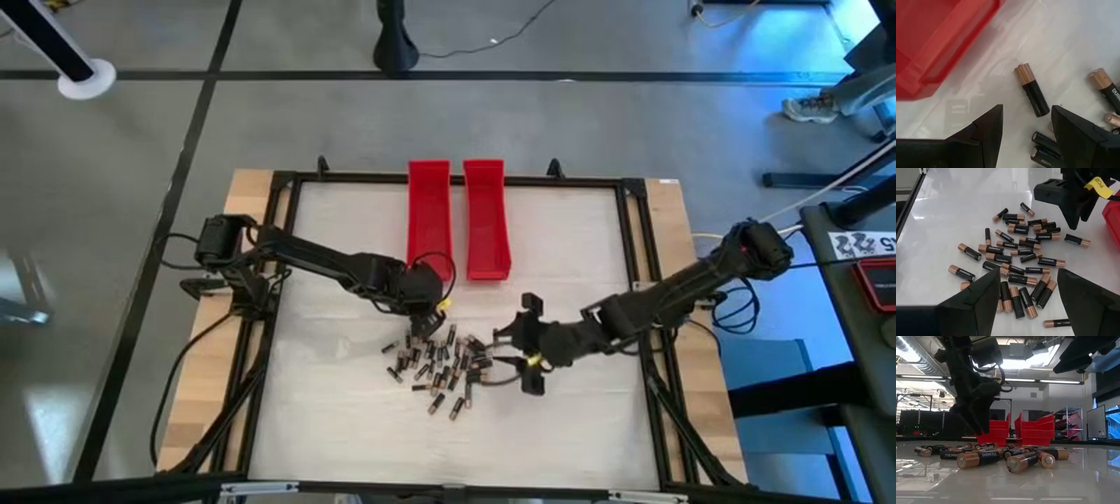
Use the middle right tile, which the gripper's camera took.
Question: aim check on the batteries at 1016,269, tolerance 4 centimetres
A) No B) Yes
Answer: A

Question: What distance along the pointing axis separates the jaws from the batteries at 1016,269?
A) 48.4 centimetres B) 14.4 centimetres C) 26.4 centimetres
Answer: B

